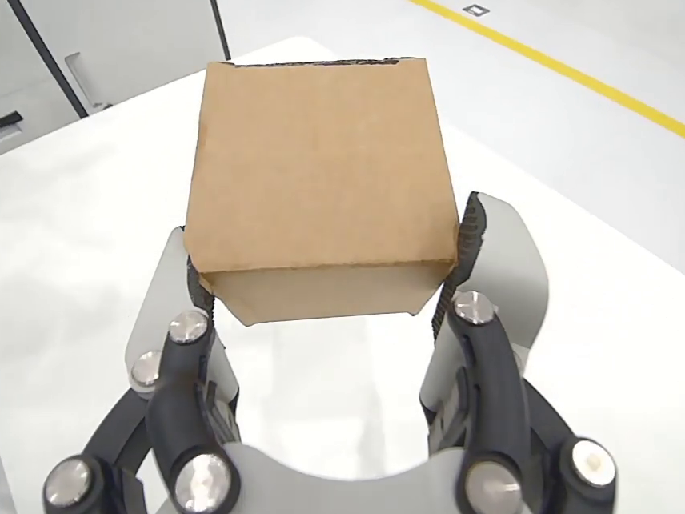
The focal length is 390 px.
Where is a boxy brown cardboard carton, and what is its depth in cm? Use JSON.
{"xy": [320, 206], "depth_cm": 12.0}
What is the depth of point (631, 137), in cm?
152.6
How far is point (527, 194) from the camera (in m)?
0.475
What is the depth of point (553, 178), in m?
1.396
